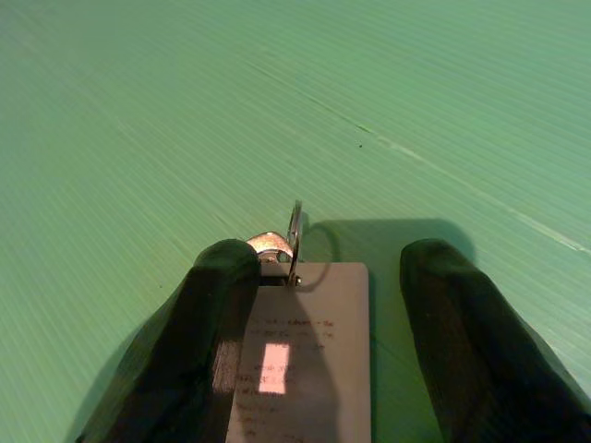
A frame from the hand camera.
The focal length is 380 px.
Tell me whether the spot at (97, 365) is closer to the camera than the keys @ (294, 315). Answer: no
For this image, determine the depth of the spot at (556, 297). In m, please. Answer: It's roughly 0.096 m from the lens.
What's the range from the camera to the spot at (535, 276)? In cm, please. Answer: 9.9 cm, roughly.
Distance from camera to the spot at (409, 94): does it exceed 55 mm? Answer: yes
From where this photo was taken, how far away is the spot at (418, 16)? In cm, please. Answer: Somewhere near 13.7 cm.
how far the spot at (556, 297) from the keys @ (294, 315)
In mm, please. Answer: Estimated: 67 mm.
